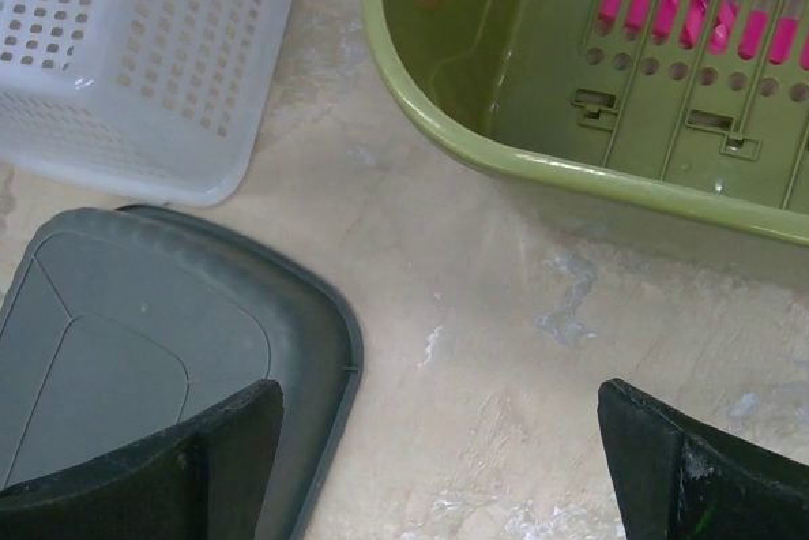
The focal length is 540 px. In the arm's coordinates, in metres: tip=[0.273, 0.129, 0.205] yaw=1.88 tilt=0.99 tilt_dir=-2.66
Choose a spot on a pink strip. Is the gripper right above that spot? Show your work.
Pink strip: at (786, 27)
Going straight down, the gripper lands at: (520, 381)
Error right in the picture ≈ 0.151 m
Error up in the picture ≈ 0.192 m
Picture right, in the arm's axes = (cos(yaw), sin(yaw)) = (cos(1.88), sin(1.88)) = (-0.304, 0.953)
Picture up, in the arm's axes = (-sin(yaw), cos(yaw)) = (-0.953, -0.304)
Move = error right * picture right + error up * picture up = 0.151 * (-0.304, 0.953) + 0.192 * (-0.953, -0.304) = (-0.229, 0.086) m
New position = tip + move = (0.273, 0.129) + (-0.229, 0.086) = (0.044, 0.215) m
Length of the move = sqrt((-0.229)^2 + 0.086^2) = 0.245 m
Lined up (within 0.02 m)? 0.245 >= 0.02, so no
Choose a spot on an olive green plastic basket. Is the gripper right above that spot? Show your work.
Olive green plastic basket: at (538, 92)
Going straight down, the gripper lands at: (520, 381)
Error right in the picture ≈ 0.017 m
Error up in the picture ≈ 0.173 m
Picture right, in the arm's axes = (cos(yaw), sin(yaw)) = (cos(1.88), sin(1.88)) = (-0.304, 0.953)
Picture up, in the arm's axes = (-sin(yaw), cos(yaw)) = (-0.953, -0.304)
Move = error right * picture right + error up * picture up = 0.017 * (-0.304, 0.953) + 0.173 * (-0.953, -0.304) = (-0.170, -0.036) m
New position = tip + move = (0.273, 0.129) + (-0.170, -0.036) = (0.103, 0.093) m
Length of the move = sqrt((-0.170)^2 + (-0.036)^2) = 0.174 m
Lined up (within 0.02 m)? 0.174 >= 0.02, so no
